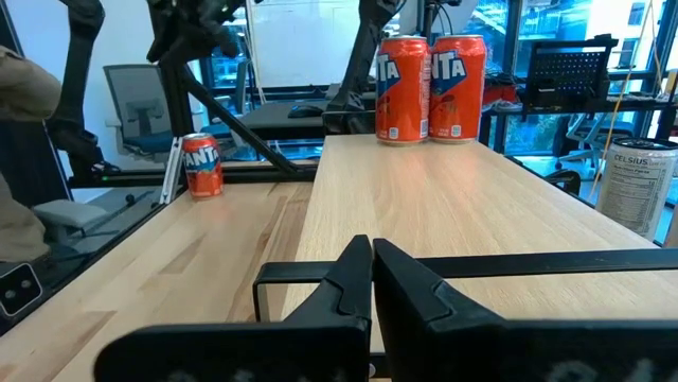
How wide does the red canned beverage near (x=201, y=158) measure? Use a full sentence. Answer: To fit around the red canned beverage near (x=201, y=158), the fingers should spread 0.064 m.
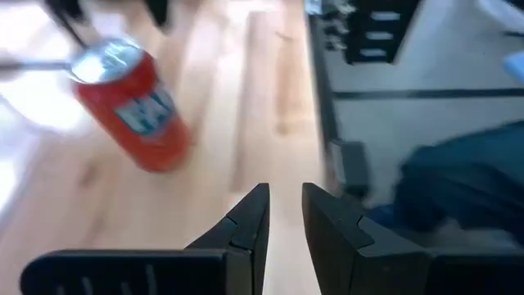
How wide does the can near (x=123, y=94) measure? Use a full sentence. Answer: To fit around the can near (x=123, y=94), the fingers should spread 0.059 m.
